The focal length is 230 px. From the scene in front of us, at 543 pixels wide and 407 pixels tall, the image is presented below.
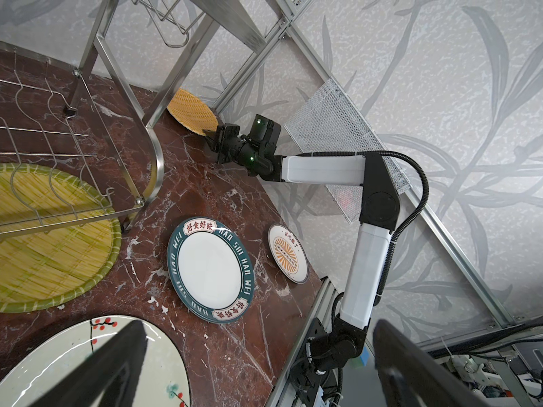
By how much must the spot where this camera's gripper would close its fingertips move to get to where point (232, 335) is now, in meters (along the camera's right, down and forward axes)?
(-0.065, 0.175, 0.319)

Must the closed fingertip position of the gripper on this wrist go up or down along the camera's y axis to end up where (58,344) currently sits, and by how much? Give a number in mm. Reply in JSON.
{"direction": "down", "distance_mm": 87}

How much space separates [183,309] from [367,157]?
40.5 centimetres

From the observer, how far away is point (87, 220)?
0.25m

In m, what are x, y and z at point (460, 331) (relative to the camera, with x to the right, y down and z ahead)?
(0.549, 0.350, 0.698)

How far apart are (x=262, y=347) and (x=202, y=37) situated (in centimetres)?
48.1

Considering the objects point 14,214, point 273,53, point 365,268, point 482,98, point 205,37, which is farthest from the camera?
point 273,53

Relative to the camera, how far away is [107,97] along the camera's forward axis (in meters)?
0.47

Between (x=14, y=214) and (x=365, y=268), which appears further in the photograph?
(x=365, y=268)

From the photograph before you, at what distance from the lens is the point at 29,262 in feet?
0.81

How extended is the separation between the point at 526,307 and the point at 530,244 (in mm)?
158

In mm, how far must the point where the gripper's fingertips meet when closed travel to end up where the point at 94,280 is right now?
282

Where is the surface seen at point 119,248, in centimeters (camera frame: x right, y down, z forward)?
(-21.8, 6.1, 31.4)

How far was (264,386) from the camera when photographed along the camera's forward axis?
409 millimetres

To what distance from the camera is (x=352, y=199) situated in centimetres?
67.6

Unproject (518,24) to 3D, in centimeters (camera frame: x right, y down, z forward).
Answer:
(56.5, -38.5, 55.6)

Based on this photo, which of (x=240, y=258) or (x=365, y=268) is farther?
(x=240, y=258)

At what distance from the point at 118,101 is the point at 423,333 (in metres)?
1.04

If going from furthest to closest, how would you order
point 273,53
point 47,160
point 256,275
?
point 273,53 > point 256,275 > point 47,160

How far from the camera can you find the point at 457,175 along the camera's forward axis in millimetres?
643

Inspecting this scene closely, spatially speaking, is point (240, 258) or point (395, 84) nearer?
point (240, 258)

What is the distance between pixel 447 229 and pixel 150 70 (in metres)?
0.92

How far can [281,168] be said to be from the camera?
0.53m

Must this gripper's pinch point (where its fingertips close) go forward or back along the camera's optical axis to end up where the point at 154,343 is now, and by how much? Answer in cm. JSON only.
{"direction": "forward", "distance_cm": 20.2}

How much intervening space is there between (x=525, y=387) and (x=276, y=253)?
27.84 inches

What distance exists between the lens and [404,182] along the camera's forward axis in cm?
65.5

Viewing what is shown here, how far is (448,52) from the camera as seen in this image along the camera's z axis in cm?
61.1
